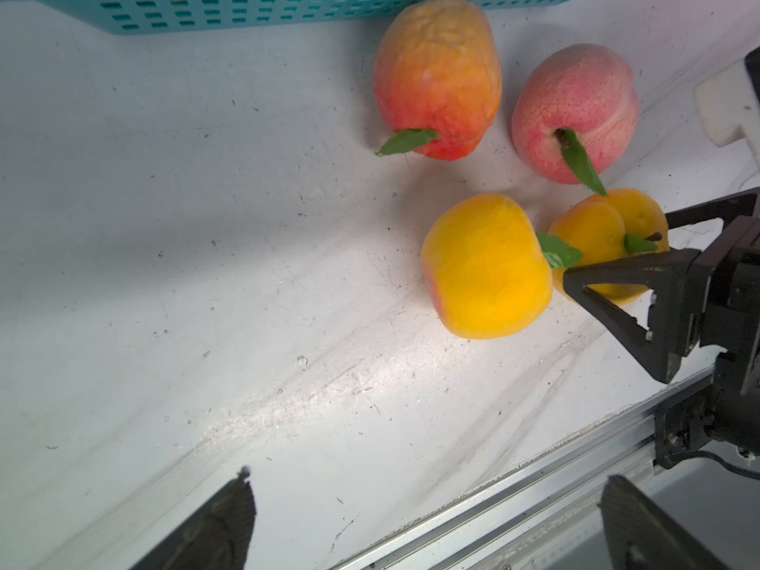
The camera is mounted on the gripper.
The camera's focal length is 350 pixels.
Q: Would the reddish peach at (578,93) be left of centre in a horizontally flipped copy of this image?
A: yes
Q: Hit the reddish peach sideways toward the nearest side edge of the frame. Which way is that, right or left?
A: right
